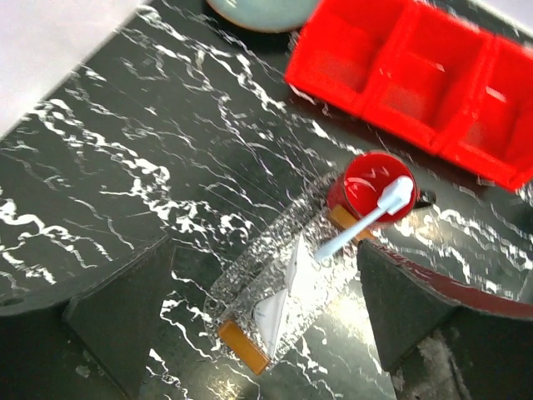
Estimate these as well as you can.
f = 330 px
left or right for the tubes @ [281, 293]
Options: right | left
right
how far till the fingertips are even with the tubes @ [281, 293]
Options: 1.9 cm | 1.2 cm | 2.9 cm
2.9 cm
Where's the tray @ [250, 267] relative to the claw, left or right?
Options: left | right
left
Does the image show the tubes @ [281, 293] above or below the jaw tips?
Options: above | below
below
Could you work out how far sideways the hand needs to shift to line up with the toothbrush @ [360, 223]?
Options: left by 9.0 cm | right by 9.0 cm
right by 9.0 cm
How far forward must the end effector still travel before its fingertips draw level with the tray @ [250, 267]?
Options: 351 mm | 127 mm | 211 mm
127 mm
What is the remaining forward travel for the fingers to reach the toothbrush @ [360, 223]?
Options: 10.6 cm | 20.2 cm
10.6 cm
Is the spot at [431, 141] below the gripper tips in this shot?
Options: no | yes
no
